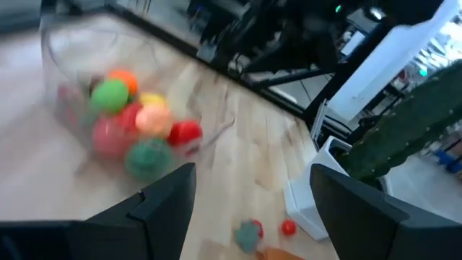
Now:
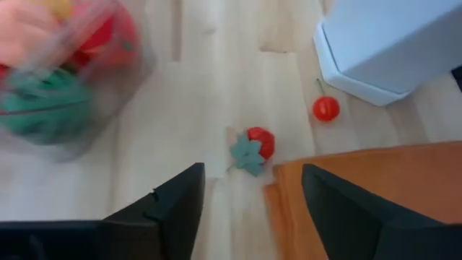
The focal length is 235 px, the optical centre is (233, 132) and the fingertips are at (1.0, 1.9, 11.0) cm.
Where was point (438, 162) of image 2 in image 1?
out of view
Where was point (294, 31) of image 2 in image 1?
[273, 180]
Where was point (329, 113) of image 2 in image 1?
[291, 230]
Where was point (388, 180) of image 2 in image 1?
out of view
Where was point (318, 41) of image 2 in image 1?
[286, 191]
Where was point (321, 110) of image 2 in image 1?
[286, 227]
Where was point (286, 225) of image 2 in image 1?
out of view
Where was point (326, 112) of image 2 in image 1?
[289, 229]
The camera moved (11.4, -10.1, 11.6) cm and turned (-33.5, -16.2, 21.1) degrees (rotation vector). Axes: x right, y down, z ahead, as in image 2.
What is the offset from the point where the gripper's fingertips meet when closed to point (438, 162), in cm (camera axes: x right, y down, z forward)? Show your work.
Same point in image 1: out of view, so can't triangulate
Depth ~ 21.9 cm
Right of the camera ~ 19.5 cm
Down from the camera ~ 2.9 cm
Offset = (right, down, depth) - fingertips = (19.5, 2.9, 21.9) - (1.0, 1.9, 11.0) = (18.5, 1.0, 10.9) cm
Between the fingers? no
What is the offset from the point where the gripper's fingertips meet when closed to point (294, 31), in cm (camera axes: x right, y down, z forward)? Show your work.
Same point in image 1: (273, 180)
Lens distortion: small
Corrected for the turn = (273, 180) rotated by (33.5, 16.2, -21.1) degrees = (343, 1)
Disparity in x = 343 - 294 = 49 px
Pixels from centre = 343 - 233 = 110 px
Depth = (focal length * move right - pixels from centre * move ahead) / disparity = (235 * 11.4 - 110 * 11.6) / 49 = (2679 - 1276) / 49 = 1403 / 49 = 28.6 cm
Right of the camera = (x - centre x) * depth / focal length = (294 - 233) * 28.6 / 235 = 7.4 cm
Down from the camera = (y - centre y) * depth / focal length = (31 - 132) * 28.6 / 235 = -12.3 cm
Offset = (right, down, depth) - fingertips = (7.4, -12.3, 28.6) - (1.0, 1.9, 11.0) = (6.4, -14.2, 17.6) cm
Between the fingers? no
